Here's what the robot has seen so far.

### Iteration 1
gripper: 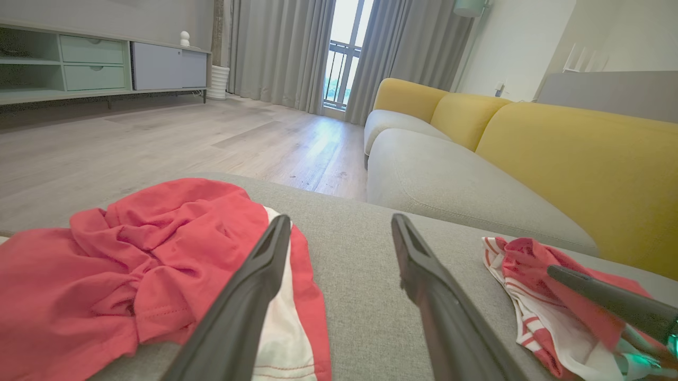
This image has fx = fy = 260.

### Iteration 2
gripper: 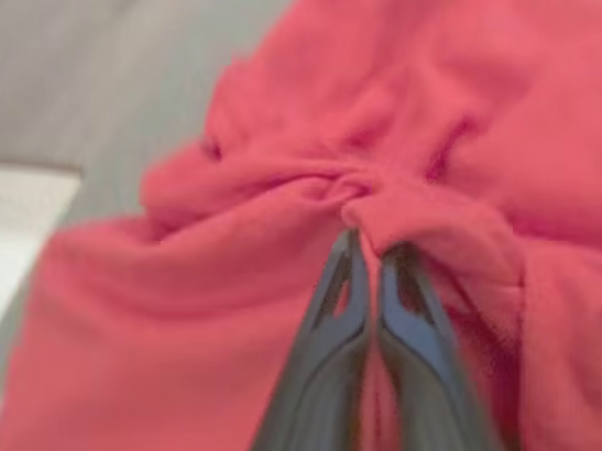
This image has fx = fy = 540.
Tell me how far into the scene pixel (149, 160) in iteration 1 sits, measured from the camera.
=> 122.6 centimetres
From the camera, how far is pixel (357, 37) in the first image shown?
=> 330.6 centimetres
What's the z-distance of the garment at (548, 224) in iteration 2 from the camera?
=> 12.8 centimetres
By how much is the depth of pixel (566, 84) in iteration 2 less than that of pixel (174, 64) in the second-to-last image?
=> 188.4 centimetres
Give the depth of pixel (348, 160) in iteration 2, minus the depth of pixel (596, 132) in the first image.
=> -65.0 centimetres
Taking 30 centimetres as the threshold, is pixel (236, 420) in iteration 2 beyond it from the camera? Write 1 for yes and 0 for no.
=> 0
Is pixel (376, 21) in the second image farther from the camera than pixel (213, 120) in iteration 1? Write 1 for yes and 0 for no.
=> 0
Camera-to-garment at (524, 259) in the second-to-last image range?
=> 26.6 centimetres
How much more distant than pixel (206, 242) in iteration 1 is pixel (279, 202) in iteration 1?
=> 16.2 centimetres
